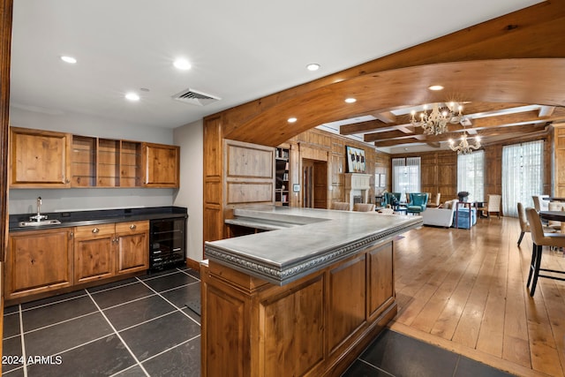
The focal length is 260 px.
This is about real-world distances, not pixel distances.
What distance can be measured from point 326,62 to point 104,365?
3051 millimetres

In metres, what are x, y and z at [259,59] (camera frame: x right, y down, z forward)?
(-0.21, -1.14, 2.30)

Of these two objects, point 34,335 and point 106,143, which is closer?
point 34,335

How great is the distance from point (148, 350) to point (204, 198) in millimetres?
2303

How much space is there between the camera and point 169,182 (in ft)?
15.0

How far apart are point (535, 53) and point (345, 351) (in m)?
2.41

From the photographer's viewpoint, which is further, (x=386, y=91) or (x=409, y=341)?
(x=386, y=91)

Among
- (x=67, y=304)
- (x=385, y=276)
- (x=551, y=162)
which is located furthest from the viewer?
(x=551, y=162)

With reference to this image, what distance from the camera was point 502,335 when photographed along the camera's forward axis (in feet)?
7.45

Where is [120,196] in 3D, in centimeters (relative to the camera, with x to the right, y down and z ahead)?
(-269, 13, 433)

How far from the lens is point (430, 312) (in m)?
2.68

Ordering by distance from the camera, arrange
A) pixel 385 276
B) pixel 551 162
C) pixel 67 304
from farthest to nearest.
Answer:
pixel 551 162
pixel 67 304
pixel 385 276

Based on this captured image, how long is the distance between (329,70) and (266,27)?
86cm

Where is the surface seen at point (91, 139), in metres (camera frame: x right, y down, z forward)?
(-2.91, -0.75, 3.97)

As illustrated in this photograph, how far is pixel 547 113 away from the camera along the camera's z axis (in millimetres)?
5453

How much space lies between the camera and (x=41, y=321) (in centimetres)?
263

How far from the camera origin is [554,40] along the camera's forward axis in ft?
5.40

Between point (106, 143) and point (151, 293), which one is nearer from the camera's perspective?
point (151, 293)

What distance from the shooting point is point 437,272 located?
387 cm

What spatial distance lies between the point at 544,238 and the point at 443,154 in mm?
9147

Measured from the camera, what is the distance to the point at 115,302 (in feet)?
10.0

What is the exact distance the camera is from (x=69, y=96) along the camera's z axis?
3141mm

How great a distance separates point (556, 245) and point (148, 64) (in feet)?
16.0
